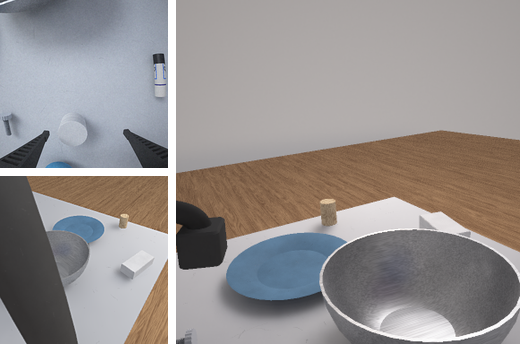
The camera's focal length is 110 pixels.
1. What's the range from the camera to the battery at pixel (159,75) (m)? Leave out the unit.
0.15
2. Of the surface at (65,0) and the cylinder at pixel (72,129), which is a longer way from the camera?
surface at (65,0)
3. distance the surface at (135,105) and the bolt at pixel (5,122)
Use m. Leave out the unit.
0.21
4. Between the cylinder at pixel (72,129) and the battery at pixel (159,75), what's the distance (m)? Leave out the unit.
0.15
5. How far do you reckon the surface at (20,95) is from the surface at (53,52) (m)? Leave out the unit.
0.08
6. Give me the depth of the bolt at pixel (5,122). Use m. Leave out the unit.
0.14
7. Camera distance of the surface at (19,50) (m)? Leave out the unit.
0.15
